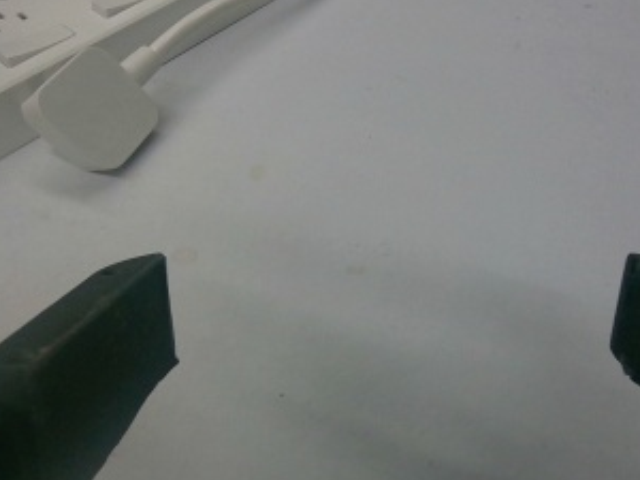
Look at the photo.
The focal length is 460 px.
Prompt: Give your best guess for how wide the plug seen at column 92, row 112 is. Tell me briefly.
Response: 3.8 cm, roughly.

Prompt: What's the camera depth reading for the plug seen at column 92, row 112? Answer in a sentence.
Response: Its depth is about 16.7 cm.

